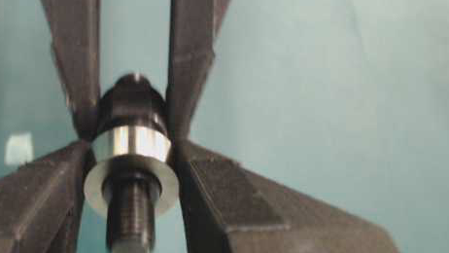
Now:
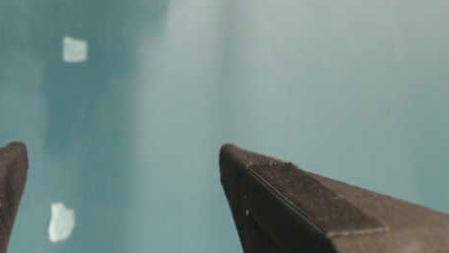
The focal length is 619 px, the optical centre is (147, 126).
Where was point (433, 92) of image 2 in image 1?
out of view
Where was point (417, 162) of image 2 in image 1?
out of view
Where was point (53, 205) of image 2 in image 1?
out of view
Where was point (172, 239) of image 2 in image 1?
out of view
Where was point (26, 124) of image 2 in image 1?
out of view
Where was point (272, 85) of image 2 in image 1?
out of view
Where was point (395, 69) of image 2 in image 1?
out of view
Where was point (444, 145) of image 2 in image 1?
out of view
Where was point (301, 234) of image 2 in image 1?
on the gripper
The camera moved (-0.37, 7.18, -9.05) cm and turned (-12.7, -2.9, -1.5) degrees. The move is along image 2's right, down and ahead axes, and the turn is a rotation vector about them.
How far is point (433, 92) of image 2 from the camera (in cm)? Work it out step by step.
Same point in image 1: out of view, so can't triangulate
Depth ≈ 32.0 cm
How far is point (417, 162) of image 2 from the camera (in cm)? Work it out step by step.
Same point in image 1: out of view, so can't triangulate
Depth ≈ 30.3 cm
